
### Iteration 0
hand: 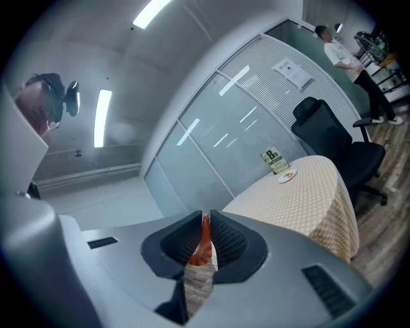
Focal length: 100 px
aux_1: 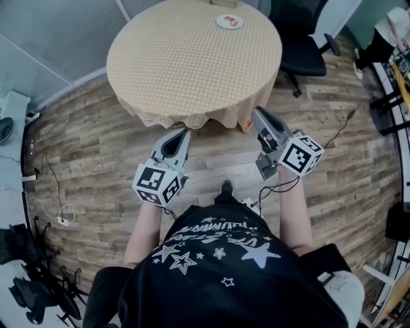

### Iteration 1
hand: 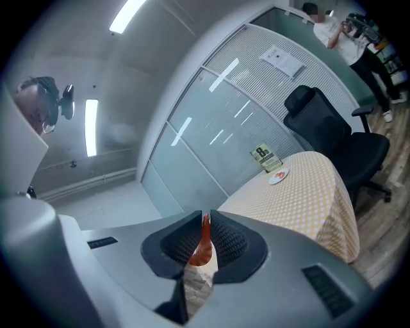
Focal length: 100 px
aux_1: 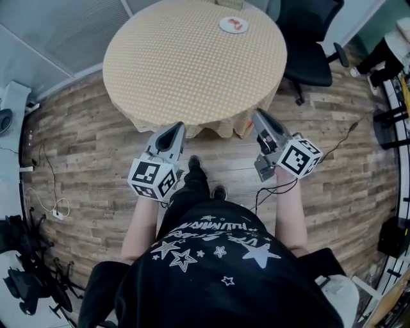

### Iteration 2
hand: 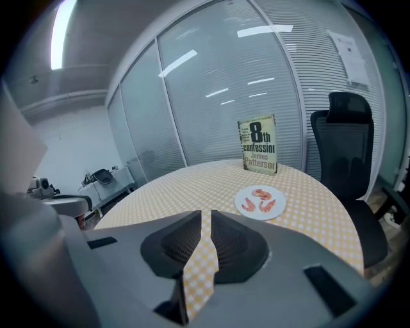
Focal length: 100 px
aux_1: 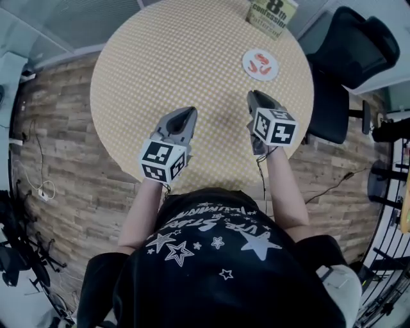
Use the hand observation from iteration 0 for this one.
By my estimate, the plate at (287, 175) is 0.6 meters from the camera.
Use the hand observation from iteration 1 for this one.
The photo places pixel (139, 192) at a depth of 2.5 meters.
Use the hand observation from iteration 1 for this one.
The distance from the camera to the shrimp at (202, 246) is 0.1 meters.
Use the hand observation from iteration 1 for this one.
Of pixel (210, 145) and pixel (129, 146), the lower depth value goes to pixel (210, 145).
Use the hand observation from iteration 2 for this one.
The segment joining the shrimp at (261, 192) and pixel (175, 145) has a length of 0.9 meters.
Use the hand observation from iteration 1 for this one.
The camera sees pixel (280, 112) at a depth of 0.8 meters.
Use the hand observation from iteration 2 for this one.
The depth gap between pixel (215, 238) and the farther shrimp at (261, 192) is 0.2 meters.
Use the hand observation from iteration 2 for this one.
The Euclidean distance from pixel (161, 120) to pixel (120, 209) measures 1.0 meters.
